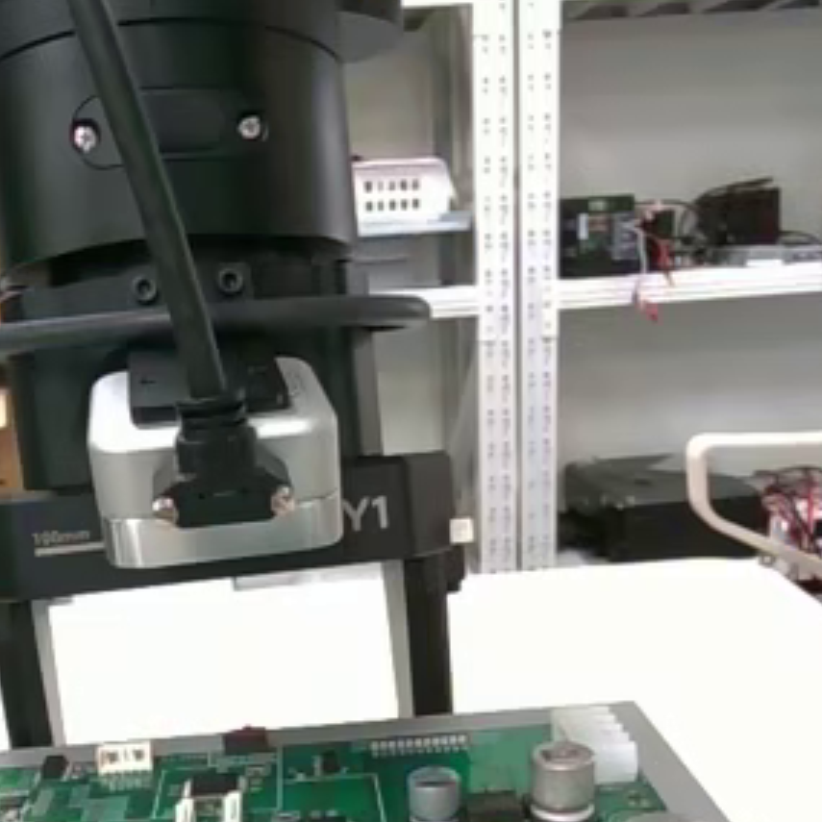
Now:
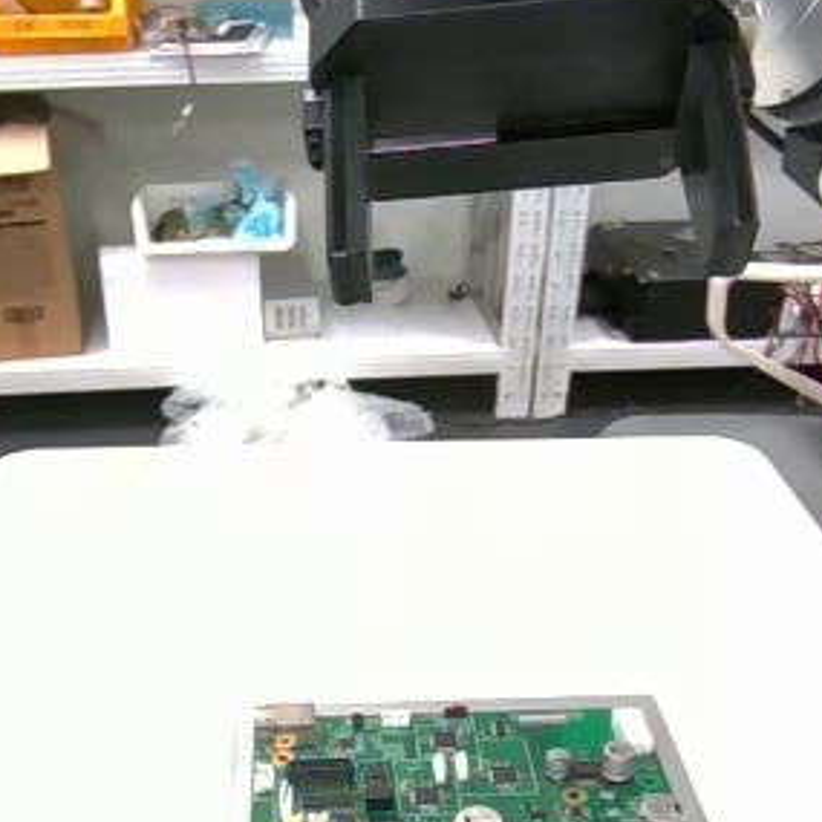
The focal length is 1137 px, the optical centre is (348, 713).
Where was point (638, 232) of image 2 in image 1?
[612, 466]
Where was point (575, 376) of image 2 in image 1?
hidden
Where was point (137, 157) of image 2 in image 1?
hidden
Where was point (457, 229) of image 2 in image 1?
hidden
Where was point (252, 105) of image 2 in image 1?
hidden
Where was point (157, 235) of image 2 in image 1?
hidden
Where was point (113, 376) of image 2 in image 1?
hidden
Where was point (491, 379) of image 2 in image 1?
hidden
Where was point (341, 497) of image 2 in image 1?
[242, 642]
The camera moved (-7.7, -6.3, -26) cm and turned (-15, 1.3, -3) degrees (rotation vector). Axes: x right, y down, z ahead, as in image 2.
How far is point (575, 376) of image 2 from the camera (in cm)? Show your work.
Same point in image 1: hidden, so can't triangulate
Depth ≈ 268.4 cm
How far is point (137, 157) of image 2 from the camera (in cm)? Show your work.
Same point in image 1: hidden, so can't triangulate
Depth ≈ 244.2 cm
